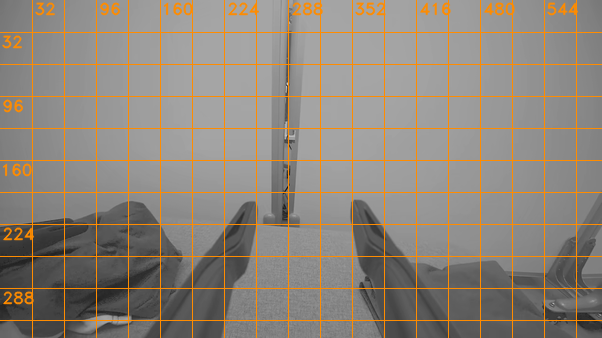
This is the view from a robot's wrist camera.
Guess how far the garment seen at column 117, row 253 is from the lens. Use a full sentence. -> The z-distance from the camera to the garment seen at column 117, row 253 is 219 mm.
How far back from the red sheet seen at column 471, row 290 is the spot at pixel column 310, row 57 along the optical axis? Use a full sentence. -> Behind the red sheet seen at column 471, row 290, at a greater camera distance, sits the spot at pixel column 310, row 57, by 305 mm.
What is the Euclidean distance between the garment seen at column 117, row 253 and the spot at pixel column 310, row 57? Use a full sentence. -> The straight-line distance between the garment seen at column 117, row 253 and the spot at pixel column 310, row 57 is 555 mm.
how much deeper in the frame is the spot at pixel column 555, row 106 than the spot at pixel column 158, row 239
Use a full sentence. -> The camera's distance to the spot at pixel column 555, row 106 is greater than its distance to the spot at pixel column 158, row 239 by 327 mm.
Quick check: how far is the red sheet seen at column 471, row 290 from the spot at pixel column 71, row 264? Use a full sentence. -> The 3D distance between the red sheet seen at column 471, row 290 and the spot at pixel column 71, row 264 comes to 406 mm.
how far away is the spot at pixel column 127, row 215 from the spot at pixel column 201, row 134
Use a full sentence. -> The straight-line distance between the spot at pixel column 201, row 134 and the spot at pixel column 127, row 215 is 444 mm.
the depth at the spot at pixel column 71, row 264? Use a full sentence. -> In this image, the depth of the spot at pixel column 71, row 264 is roughly 194 mm.
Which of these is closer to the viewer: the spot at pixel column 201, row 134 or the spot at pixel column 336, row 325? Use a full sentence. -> Of the spot at pixel column 336, row 325 and the spot at pixel column 201, row 134, the one nearer the lens is the spot at pixel column 336, row 325.
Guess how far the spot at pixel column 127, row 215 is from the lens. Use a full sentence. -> The spot at pixel column 127, row 215 sits 235 mm from the camera.
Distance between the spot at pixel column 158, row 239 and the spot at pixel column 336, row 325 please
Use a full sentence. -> The direct distance between the spot at pixel column 158, row 239 and the spot at pixel column 336, row 325 works out to 211 mm.
